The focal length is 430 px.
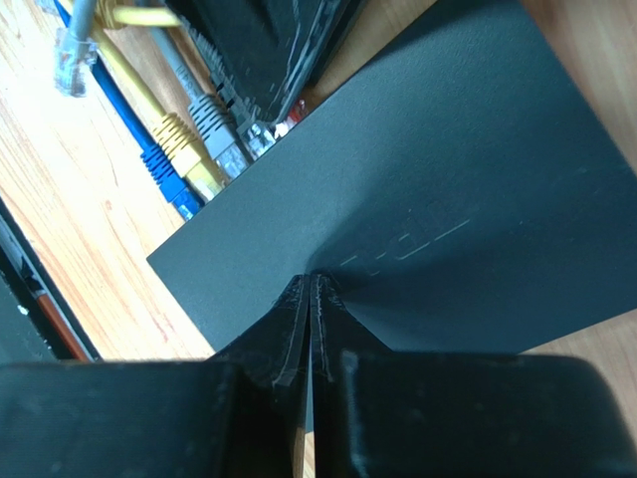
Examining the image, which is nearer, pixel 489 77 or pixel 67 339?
pixel 489 77

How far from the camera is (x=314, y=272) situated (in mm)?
152

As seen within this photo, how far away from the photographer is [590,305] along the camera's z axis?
0.412ft

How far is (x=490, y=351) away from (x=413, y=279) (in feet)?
0.113

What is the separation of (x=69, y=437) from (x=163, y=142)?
0.148 metres

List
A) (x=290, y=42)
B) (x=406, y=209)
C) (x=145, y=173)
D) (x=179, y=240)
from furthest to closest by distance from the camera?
1. (x=145, y=173)
2. (x=179, y=240)
3. (x=406, y=209)
4. (x=290, y=42)

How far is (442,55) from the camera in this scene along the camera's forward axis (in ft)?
0.380

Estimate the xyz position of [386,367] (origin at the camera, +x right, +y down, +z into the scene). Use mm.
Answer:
(5, 10, 34)

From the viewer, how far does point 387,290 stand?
14.4cm

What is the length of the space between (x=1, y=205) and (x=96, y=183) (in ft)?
0.313

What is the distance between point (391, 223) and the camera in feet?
0.448

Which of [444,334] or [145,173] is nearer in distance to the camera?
[444,334]

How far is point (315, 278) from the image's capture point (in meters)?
0.144

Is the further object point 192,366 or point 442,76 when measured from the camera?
point 442,76

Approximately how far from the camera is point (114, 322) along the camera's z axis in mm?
241

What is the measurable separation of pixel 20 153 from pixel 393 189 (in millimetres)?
206

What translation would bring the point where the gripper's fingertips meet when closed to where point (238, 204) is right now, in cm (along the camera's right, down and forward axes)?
(-2.5, -2.9, 0.4)

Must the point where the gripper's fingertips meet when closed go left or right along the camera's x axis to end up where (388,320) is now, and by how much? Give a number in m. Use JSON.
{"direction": "right", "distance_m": 0.028}

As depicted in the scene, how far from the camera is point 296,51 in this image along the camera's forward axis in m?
0.107

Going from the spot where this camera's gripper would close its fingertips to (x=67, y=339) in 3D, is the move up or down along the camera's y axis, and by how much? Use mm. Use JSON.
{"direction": "down", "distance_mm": 48}

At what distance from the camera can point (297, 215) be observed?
14.7cm

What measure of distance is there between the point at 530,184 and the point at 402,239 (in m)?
0.040

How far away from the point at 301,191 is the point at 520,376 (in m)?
0.115

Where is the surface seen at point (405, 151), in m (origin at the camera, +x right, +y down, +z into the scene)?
(0.026, -0.026, 0.128)

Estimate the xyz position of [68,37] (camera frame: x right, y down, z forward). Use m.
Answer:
(-0.092, -0.074, 0.154)

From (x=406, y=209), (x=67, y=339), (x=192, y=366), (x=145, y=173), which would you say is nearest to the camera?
(x=192, y=366)

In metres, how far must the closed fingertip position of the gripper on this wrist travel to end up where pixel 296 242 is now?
0.016
